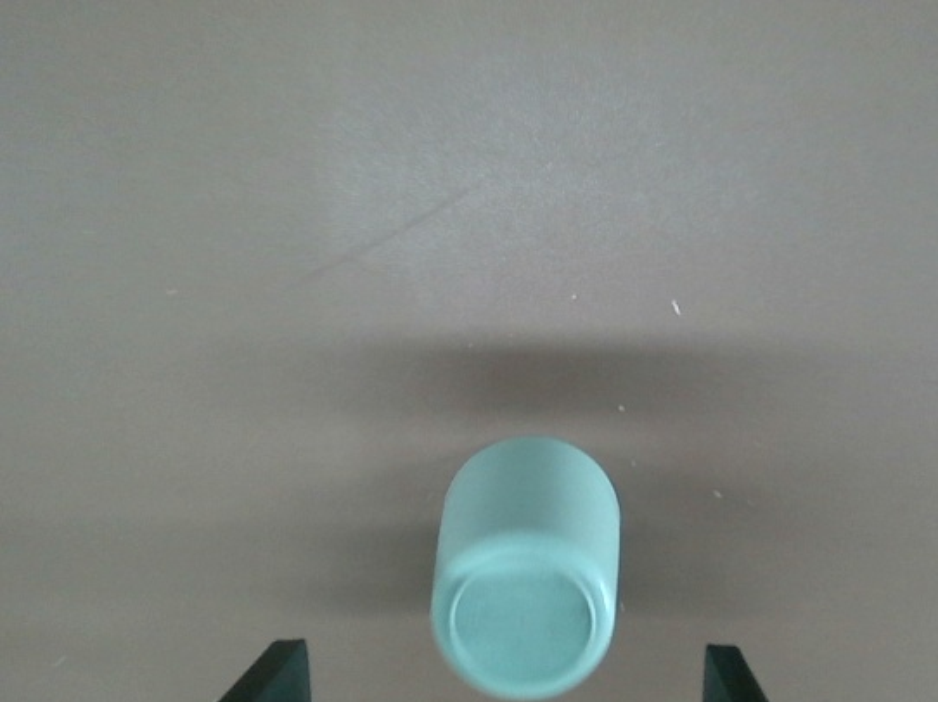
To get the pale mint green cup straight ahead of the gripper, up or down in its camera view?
Up.
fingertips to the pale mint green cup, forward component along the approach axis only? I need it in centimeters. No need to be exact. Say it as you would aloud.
Four centimetres.
